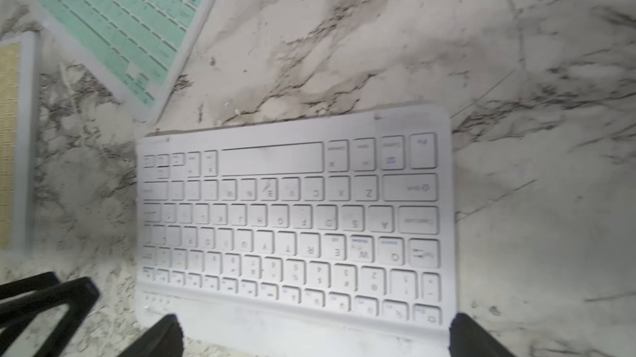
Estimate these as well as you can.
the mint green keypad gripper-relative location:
Left 19.5 centimetres / up 11.2 centimetres / forward 25.1 centimetres
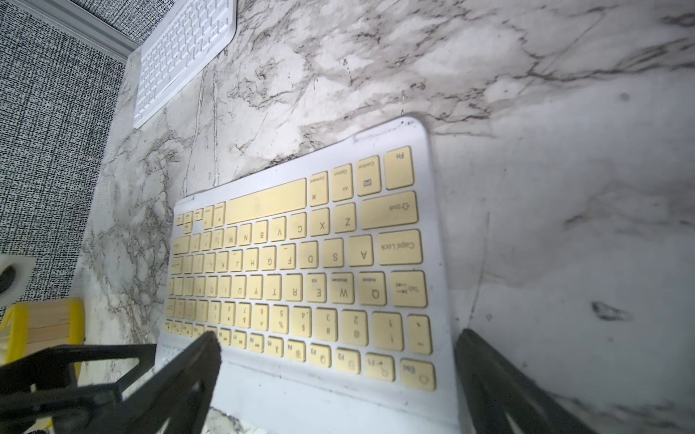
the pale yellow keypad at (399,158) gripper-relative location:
Right 2.9 centimetres / up 5.6 centimetres / forward 5.6 centimetres
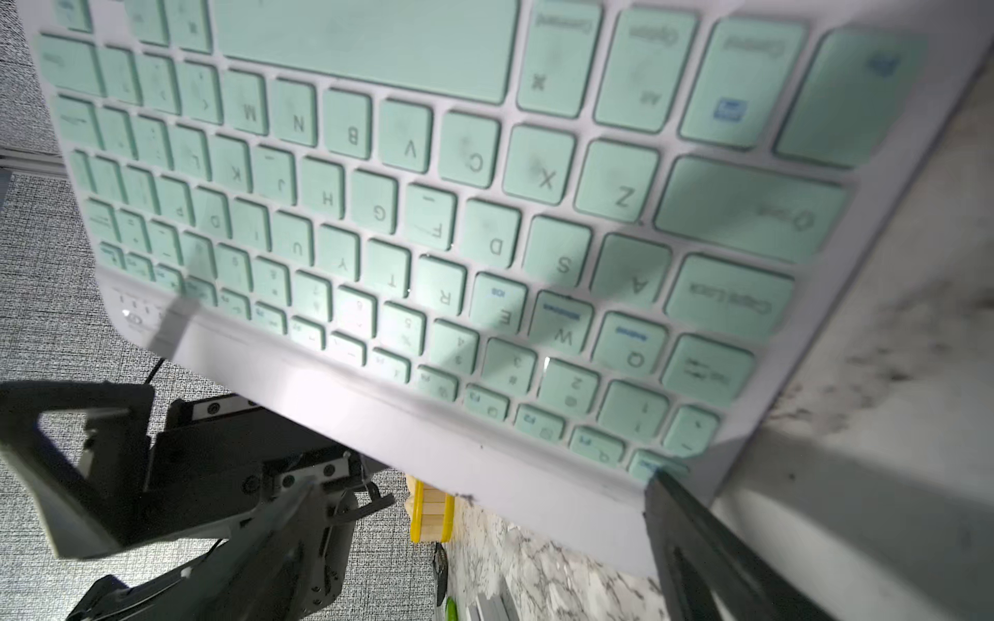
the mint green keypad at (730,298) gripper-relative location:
Right 5.1 centimetres / up 5.6 centimetres / forward 0.3 centimetres
